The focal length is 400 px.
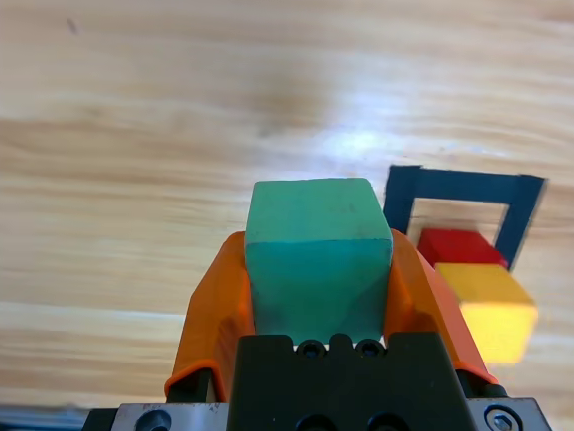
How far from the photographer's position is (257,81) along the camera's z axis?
0.23 m

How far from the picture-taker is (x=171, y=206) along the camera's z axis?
0.26m

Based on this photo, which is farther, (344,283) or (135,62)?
(135,62)

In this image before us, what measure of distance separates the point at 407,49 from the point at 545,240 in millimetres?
165

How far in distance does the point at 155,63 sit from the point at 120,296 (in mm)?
169

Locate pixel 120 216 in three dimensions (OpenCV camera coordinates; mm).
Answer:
(-111, 1, 263)

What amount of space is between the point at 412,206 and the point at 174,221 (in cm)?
15.8

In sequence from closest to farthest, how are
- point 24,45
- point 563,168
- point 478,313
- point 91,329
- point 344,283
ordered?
point 344,283 < point 478,313 < point 24,45 < point 563,168 < point 91,329

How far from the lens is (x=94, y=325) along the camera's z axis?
0.994ft

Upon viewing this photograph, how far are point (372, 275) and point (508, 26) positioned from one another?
0.18m

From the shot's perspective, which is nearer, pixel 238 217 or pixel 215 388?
pixel 215 388

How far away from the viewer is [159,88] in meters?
0.23

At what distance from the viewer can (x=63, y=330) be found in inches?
12.02

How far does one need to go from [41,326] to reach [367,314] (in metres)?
0.29

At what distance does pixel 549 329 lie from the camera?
0.30 metres

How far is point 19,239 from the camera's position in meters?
0.27

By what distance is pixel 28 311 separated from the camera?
0.30m

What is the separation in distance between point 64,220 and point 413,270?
0.24m

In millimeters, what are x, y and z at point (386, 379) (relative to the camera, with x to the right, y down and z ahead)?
(18, 29, 69)

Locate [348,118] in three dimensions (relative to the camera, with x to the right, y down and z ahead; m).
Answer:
(0.037, -0.058, 0.234)

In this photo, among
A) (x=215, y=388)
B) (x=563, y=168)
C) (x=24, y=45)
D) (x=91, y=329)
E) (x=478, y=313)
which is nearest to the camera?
(x=215, y=388)

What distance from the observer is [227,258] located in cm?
11.7

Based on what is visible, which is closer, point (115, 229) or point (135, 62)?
point (135, 62)
